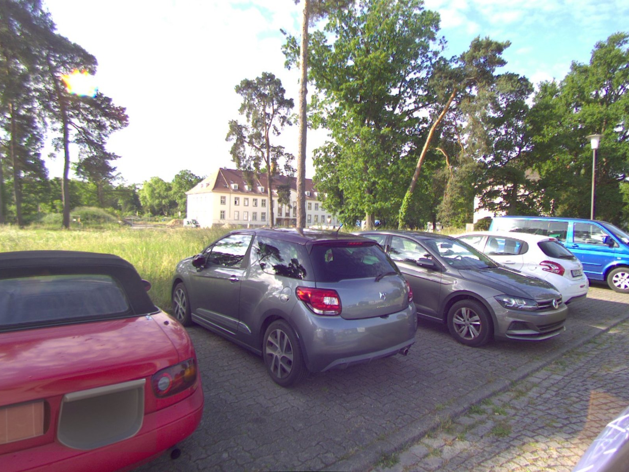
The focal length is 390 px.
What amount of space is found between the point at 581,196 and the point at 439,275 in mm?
48379

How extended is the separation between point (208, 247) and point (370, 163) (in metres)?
38.2

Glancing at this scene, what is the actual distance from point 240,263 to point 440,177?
1538 inches

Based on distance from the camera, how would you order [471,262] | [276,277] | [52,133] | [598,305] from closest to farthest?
[276,277] < [471,262] < [598,305] < [52,133]

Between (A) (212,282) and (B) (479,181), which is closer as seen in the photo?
(A) (212,282)

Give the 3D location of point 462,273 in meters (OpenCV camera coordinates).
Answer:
(2.05, 0.50, 5.47)

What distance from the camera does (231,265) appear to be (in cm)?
454

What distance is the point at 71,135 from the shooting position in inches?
1627

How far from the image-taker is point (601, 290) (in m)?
10.5

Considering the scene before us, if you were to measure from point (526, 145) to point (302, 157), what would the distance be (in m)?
45.0

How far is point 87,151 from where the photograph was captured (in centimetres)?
4021

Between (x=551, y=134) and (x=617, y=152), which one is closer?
(x=617, y=152)

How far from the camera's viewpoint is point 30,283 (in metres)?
3.03

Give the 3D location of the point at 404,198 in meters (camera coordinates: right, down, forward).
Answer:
(9.53, -3.83, 41.59)

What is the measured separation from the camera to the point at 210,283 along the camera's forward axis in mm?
4857

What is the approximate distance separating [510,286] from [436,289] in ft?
3.20

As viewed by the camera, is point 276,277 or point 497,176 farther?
point 497,176

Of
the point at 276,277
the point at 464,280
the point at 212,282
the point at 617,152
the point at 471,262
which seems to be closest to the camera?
the point at 276,277

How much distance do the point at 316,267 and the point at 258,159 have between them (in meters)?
53.4

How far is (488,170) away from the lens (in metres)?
47.0

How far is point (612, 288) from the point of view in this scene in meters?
11.2

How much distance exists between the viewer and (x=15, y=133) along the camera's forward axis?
128ft

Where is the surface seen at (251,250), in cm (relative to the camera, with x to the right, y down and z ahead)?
(-71, 16, 438)
